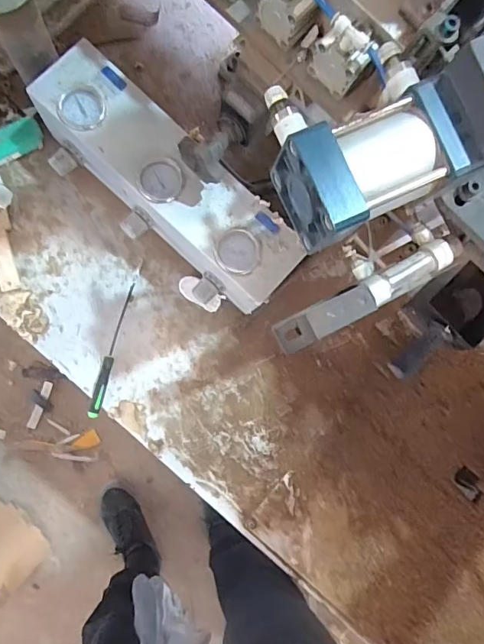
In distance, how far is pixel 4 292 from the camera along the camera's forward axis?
651 millimetres

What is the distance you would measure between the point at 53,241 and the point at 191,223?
23.0cm

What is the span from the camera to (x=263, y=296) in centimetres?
58.3

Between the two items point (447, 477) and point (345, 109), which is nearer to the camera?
point (345, 109)

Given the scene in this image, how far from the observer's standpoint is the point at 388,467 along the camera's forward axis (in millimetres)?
700

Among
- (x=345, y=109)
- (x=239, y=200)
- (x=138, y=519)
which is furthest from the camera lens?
(x=138, y=519)

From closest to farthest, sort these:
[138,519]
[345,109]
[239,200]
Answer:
[345,109]
[239,200]
[138,519]

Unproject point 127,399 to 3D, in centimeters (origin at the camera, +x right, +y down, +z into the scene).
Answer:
(-16.5, 11.1, 66.3)

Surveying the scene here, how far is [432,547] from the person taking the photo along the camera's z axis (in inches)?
27.47

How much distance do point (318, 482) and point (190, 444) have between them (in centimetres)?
19.7

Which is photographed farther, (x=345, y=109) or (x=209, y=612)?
(x=209, y=612)

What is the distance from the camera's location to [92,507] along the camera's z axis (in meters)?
1.233

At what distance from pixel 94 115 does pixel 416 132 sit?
1.348 ft

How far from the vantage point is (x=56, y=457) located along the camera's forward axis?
122.6 cm

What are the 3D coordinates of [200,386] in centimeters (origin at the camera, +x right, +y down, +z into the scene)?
(-6.1, 9.4, 68.0)

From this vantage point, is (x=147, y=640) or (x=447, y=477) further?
(x=447, y=477)

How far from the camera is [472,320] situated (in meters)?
0.716

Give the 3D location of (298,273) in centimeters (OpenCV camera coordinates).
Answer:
(8.6, -7.4, 70.1)

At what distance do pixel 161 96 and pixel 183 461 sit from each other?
54.6cm

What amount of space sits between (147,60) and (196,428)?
21.92 inches

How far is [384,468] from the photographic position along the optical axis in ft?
2.294

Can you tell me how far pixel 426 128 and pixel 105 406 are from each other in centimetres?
52.8

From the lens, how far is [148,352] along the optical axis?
2.218 feet
